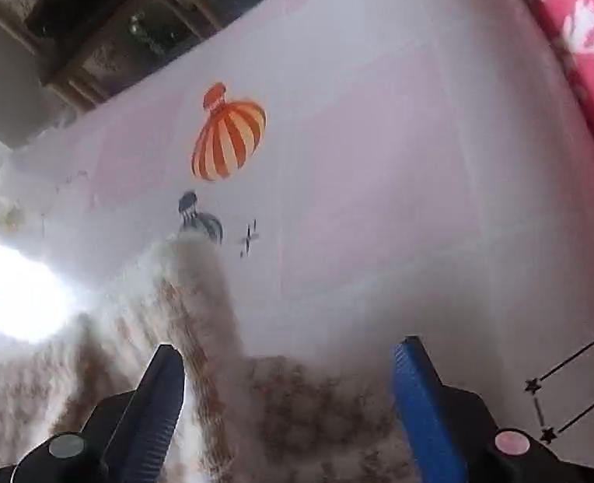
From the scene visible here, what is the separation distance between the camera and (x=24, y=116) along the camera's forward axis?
1365mm

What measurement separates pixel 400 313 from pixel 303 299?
48 millimetres

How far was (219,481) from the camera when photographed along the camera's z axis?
123 mm

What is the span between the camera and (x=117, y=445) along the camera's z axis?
0.256 ft

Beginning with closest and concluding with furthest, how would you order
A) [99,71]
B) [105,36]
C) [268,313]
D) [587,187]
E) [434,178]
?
[587,187], [434,178], [268,313], [105,36], [99,71]

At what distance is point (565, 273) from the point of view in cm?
12.9

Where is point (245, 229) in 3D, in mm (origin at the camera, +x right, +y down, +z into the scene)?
(-26, -6, 240)

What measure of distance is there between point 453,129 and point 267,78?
5.77 inches

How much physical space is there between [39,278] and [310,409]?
0.950 feet

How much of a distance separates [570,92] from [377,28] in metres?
0.103

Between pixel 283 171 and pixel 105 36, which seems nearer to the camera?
pixel 283 171

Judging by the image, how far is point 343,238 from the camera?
7.55 inches

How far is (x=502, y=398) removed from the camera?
123 mm

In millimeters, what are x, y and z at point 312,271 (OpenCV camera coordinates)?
(6, 12, 197)

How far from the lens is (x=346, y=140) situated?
0.694 feet

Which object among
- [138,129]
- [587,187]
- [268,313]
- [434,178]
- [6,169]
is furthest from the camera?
[6,169]

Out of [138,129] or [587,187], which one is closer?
[587,187]

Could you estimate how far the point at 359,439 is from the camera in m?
0.137

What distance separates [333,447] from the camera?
13.8 cm

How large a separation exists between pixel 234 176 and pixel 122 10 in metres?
0.821

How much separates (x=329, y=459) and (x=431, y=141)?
119mm

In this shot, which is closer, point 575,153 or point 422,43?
point 575,153

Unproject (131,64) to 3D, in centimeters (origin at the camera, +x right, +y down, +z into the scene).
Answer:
(-54.4, -58.7, 144.2)
